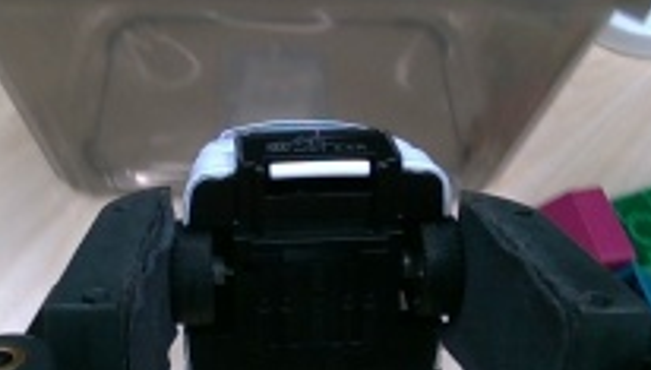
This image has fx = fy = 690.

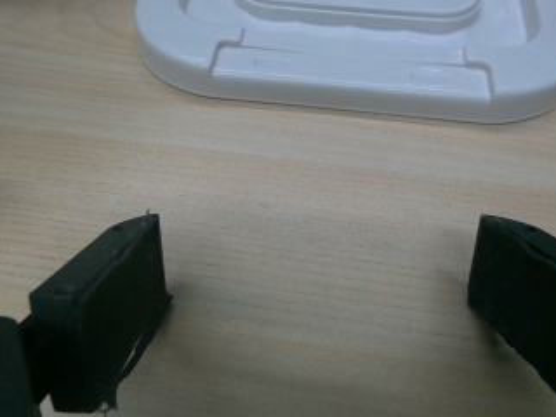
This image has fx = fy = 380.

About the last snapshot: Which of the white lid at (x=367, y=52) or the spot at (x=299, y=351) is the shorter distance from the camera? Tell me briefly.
The spot at (x=299, y=351) is closest.
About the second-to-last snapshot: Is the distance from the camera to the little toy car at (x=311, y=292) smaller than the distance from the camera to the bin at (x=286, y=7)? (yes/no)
yes
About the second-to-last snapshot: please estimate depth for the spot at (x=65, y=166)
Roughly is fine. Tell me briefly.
Estimated at 26 cm.
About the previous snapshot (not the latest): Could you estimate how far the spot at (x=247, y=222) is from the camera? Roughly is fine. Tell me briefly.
I'd say 10 cm.
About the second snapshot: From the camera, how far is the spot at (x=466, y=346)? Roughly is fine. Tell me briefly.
Depth: 9 cm.
